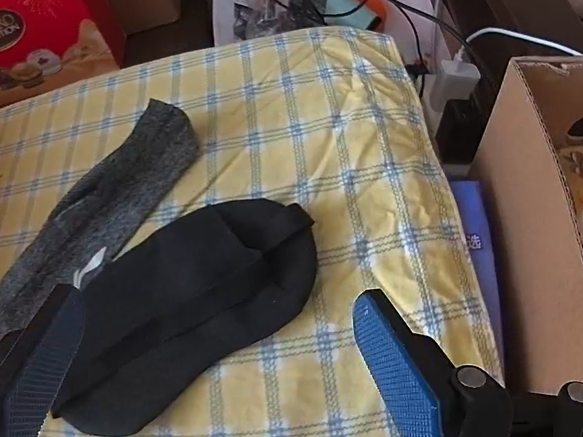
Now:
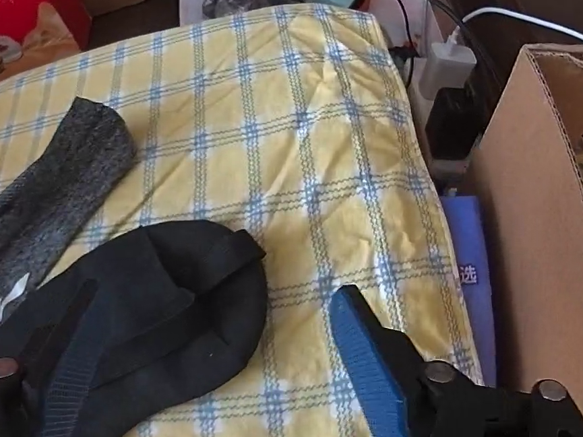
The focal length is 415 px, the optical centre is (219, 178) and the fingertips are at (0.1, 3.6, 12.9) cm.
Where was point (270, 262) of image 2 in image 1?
[317, 229]
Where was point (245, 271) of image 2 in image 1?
[299, 235]
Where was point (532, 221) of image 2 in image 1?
[525, 201]
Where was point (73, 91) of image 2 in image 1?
[135, 96]
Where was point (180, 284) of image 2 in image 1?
[247, 245]
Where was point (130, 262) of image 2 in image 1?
[202, 231]
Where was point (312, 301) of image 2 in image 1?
[351, 259]
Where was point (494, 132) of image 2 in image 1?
[492, 131]
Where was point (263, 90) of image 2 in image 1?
[304, 97]
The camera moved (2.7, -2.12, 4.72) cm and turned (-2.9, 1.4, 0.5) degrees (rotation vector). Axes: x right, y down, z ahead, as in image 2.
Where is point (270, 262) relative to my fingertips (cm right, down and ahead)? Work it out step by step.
Same point in image 1: (317, 229)
Lens distortion: small
Corrected for the turn = (317, 229) rotated by (2.9, -1.4, -0.5) degrees = (306, 207)
Shift in y = 207 - 262 = -55 px
Pixels from centre = 207 - 178 = 29 px
Depth = (focal length × move down - pixels from centre × move ahead) / shift = (415 × (-2.12) - 29 × 4.72) / (-55) = (-879.8 - 136.88) / (-55) = -1016.68 / (-55) = 18.5 cm
Right of the camera = (x - centre x) × depth / focal length = (270 - 219) × 18.5 / 415 = 2.3 cm
Down from the camera = (y - centre y) × depth / focal length = (262 - 178) × 18.5 / 415 = 3.7 cm
Offset = (right, down, depth) - fingertips = (2.3, 3.7, 18.5) - (0.1, 3.6, 12.9) = (2.2, 0.1, 5.6) cm
Is that point where the fingertips would close? no
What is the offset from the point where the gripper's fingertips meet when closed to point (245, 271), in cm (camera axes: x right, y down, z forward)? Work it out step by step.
Same point in image 1: (299, 235)
Lens distortion: small
Corrected for the turn = (299, 235) rotated by (2.9, -1.4, -0.5) degrees = (289, 213)
Shift in y = 213 - 271 = -58 px
Pixels from centre = 213 - 178 = 35 px
Depth = (focal length × move down - pixels from centre × move ahead) / shift = (415 × (-2.12) - 35 × 4.72) / (-58) = (-879.8 - 165.2) / (-58) = -1045 / (-58) = 18.0 cm
Right of the camera = (x - centre x) × depth / focal length = (245 - 219) × 18.0 / 415 = 1.1 cm
Down from the camera = (y - centre y) × depth / focal length = (271 - 178) × 18.0 / 415 = 4.0 cm
Offset = (right, down, depth) - fingertips = (1.1, 4.0, 18.0) - (0.1, 3.6, 12.9) = (1.0, 0.4, 5.1) cm
Is that point where the fingertips would close? no
